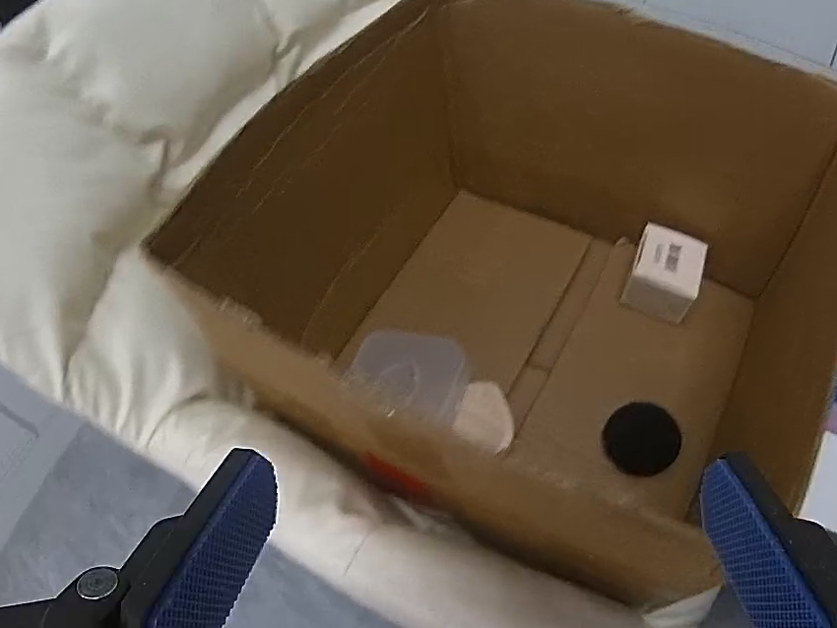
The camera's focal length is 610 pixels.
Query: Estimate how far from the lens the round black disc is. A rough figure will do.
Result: Around 40 cm.
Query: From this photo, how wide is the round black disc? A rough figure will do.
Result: Around 5 cm.
